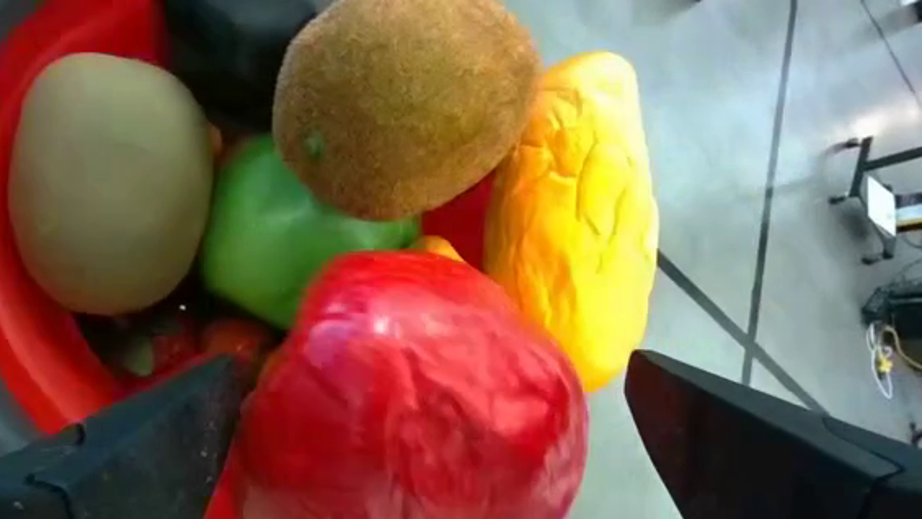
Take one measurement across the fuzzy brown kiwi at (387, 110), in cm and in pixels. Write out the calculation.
Physical size ≈ 6.4 cm
Opposite edges: (273, 110), (529, 110)
Size in the image = 529 - 273 = 256 px
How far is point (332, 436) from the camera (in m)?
0.09
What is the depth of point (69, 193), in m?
0.13
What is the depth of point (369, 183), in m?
0.13
